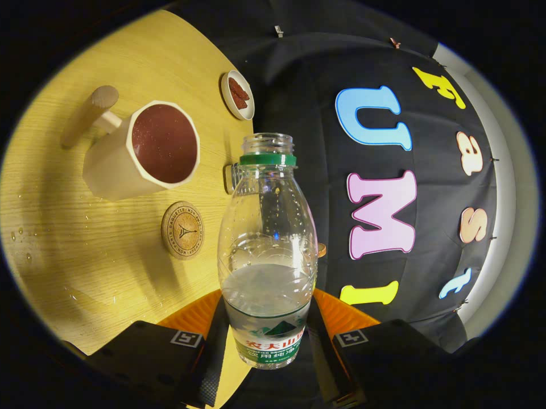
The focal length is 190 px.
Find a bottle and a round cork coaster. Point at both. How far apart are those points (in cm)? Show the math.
Bottle: at (268, 242), depth ≈ 9.3 cm
Round cork coaster: at (182, 228), depth ≈ 24.8 cm
Difference across the image ≈ 12.6 cm
Depth difference = 24.8 − 9.3 = 15.5 cm
Total distance = √(difference across the image² + depth difference²) = √(12.6² + 15.5²) = 20.0 cm
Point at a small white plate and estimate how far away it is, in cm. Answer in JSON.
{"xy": [245, 117], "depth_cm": 54.4}
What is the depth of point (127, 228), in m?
0.169
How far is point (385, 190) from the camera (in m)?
0.574
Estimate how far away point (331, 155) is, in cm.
60.5
